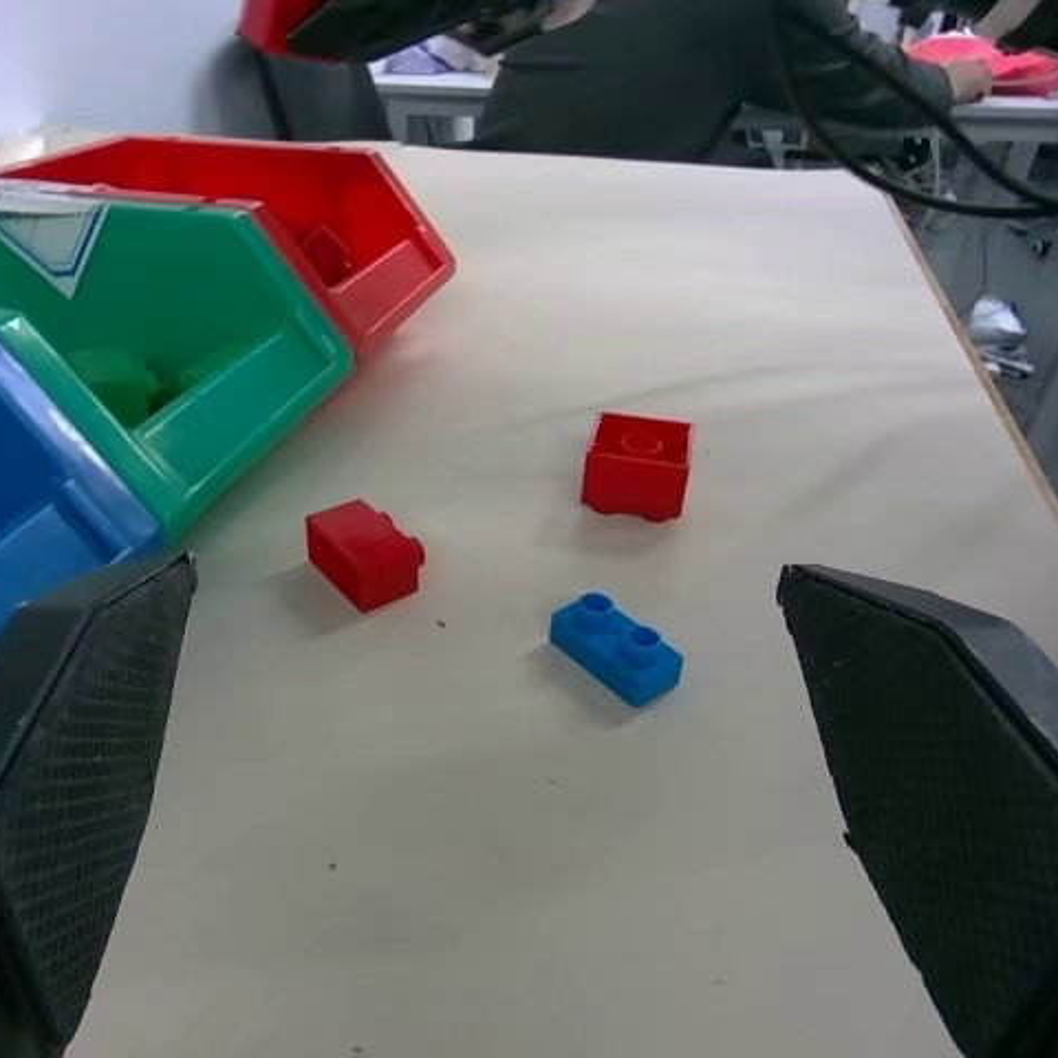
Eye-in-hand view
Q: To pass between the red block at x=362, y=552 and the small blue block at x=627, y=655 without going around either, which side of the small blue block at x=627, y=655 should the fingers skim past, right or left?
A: Left
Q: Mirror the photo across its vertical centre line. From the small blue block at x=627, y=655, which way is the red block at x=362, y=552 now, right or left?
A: Right
